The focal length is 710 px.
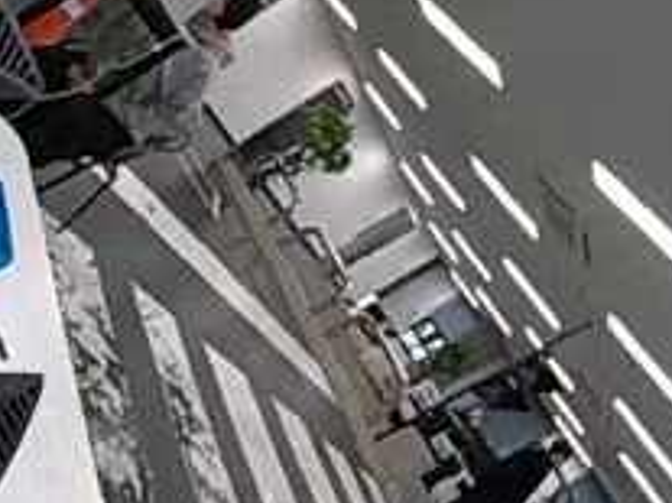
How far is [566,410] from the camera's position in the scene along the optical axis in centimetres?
899.9

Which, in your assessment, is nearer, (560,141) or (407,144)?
(560,141)

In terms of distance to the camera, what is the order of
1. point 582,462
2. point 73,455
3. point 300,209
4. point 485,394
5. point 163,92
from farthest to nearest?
point 582,462, point 300,209, point 485,394, point 163,92, point 73,455

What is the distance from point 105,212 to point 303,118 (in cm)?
452.0

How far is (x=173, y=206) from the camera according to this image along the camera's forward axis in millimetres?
5270

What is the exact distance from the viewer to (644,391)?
6967mm

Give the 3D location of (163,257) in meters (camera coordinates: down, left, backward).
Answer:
(0.038, 1.055, -4.227)

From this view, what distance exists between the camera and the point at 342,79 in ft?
25.56

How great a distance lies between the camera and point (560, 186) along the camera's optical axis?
5784 mm

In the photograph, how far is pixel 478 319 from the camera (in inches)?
323.38

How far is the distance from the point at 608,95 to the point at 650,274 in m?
1.60

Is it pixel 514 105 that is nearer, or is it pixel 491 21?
pixel 491 21

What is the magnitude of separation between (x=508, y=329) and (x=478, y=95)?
117.82 inches

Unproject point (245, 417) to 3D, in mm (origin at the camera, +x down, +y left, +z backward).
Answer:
(912, 511, -3891)

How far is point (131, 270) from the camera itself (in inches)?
138.08

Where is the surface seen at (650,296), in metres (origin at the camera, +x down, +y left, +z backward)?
(0.333, -2.317, -5.440)

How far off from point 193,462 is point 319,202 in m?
5.41

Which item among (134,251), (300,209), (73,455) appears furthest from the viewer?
(300,209)

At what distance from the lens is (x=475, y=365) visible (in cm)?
822.3

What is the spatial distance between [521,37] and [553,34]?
455mm

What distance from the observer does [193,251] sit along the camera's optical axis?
5.02 meters

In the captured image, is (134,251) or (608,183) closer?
(134,251)

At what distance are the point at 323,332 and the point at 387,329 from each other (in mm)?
828
